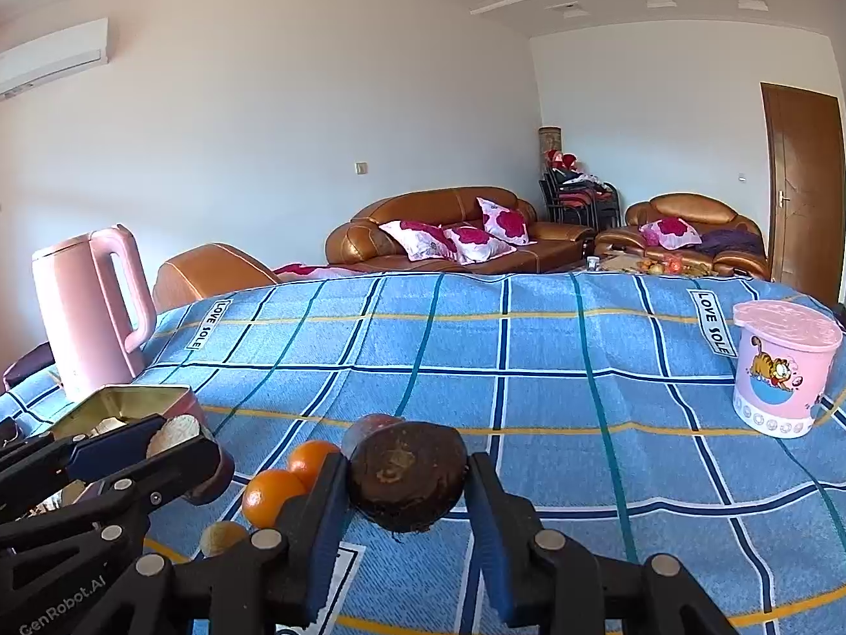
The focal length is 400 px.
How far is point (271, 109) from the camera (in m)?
2.125
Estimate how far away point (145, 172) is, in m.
1.766
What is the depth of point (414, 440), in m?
0.112
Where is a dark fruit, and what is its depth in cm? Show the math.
Location: (405, 475)
Edge pixels: (351, 474), (464, 477)
Span in the image = sqrt((464 - 351)^2 + (477 - 474)^2) = 113 px
Real span: about 3.2 cm
Depth = focal length * real span / span in the image = 400 * 3.2 / 113 = 11.3 cm
